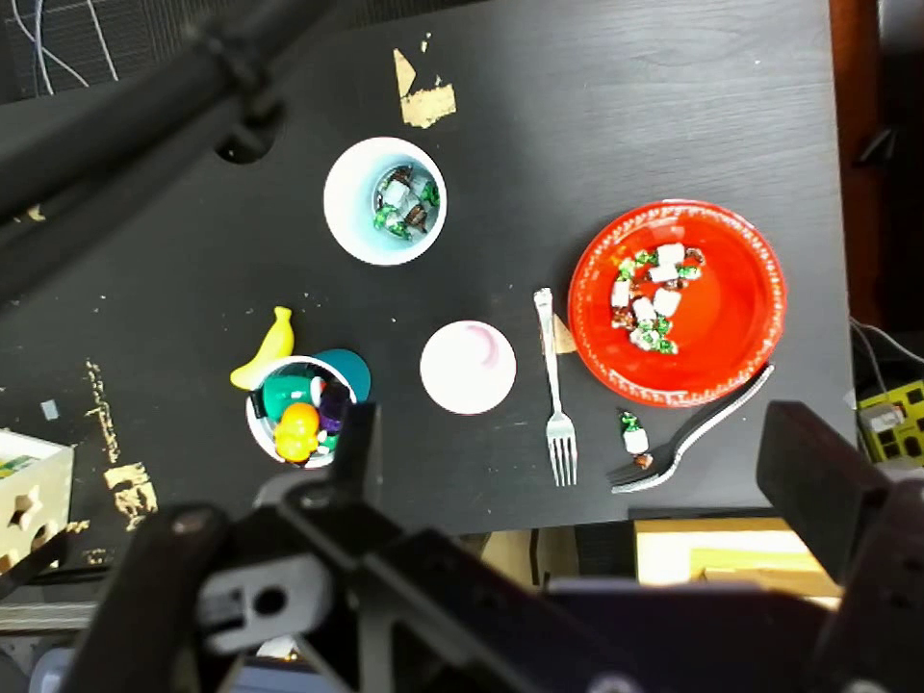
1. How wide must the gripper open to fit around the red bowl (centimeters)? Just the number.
17.9
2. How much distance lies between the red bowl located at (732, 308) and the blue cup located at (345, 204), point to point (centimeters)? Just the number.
35.3
